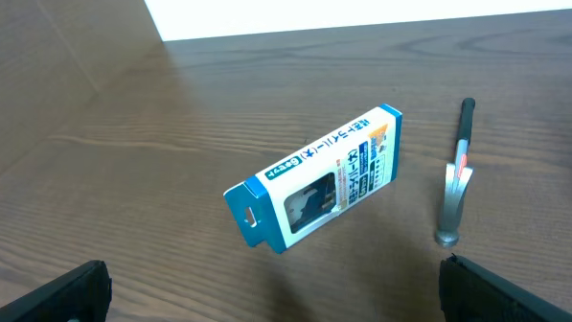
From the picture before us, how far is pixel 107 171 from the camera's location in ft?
1.283

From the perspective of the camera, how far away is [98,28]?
0.556 m

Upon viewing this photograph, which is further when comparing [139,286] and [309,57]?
[309,57]

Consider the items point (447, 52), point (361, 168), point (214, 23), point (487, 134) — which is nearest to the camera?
point (361, 168)

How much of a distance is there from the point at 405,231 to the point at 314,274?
0.082 meters

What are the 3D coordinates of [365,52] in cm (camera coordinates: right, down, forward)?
(12.5, -17.1, 48.9)

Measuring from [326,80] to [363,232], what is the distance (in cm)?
25.8

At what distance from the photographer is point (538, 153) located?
0.284m

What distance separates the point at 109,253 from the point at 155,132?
0.623 ft

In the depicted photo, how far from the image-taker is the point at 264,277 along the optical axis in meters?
0.248

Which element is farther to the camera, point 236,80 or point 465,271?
point 236,80

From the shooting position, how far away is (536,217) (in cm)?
24.1

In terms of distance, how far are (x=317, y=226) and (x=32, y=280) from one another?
0.273 m

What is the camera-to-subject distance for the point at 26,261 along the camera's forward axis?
0.307 meters

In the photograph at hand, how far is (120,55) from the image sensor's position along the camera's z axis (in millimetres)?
604

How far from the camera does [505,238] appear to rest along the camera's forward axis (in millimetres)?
233

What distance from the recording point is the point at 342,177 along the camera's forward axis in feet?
0.802

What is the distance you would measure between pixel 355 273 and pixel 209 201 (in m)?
0.162

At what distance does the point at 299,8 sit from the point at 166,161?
15.17 inches

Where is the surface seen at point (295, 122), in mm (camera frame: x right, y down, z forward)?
(12, -48, 389)

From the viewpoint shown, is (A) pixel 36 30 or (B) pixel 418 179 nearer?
(B) pixel 418 179

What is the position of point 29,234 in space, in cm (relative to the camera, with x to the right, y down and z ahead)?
(-28.0, 8.0, 33.5)

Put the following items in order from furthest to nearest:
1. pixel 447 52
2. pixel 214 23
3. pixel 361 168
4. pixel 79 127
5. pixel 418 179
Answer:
pixel 214 23, pixel 79 127, pixel 447 52, pixel 418 179, pixel 361 168
